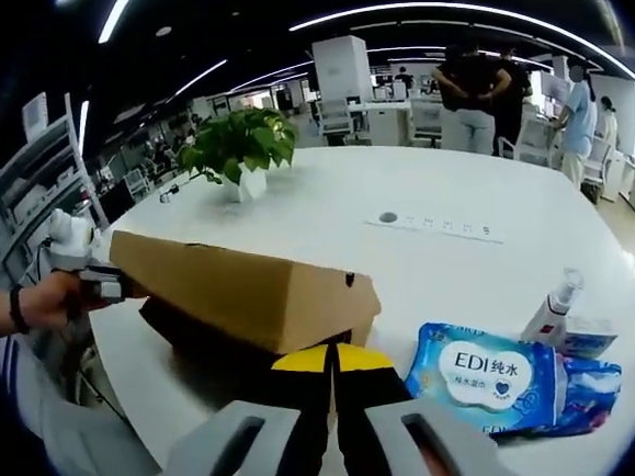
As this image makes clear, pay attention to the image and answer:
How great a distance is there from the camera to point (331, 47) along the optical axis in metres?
3.841

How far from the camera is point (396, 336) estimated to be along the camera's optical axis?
25.4cm

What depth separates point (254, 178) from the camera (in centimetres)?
68.5

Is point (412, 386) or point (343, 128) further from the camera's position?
point (343, 128)

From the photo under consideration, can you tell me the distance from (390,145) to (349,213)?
2699mm

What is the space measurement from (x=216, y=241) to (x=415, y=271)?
450 mm

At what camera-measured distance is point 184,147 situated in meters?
0.572

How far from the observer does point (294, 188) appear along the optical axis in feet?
2.294

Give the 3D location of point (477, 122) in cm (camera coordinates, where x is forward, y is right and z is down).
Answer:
(141.1, 131.2, -98.6)

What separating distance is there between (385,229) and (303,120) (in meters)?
5.003

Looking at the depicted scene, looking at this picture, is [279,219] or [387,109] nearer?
[279,219]

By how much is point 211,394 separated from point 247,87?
6.711 m

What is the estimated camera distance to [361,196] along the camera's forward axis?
563mm

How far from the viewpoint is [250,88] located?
16.770ft

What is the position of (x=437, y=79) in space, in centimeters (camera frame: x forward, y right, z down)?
(149.0, 102.5, -142.2)

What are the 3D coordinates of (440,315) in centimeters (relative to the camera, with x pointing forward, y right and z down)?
(25.9, 15.9, 10.1)

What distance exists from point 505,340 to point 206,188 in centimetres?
111.1

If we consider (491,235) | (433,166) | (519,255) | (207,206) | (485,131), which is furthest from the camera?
(485,131)

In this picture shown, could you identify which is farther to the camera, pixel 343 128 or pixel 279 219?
pixel 343 128

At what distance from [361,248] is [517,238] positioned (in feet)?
1.040

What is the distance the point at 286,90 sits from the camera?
16.815 feet

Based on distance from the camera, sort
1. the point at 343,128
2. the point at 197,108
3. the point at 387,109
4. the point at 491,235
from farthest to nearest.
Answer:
the point at 197,108 > the point at 343,128 > the point at 387,109 > the point at 491,235

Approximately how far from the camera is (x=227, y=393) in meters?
0.226
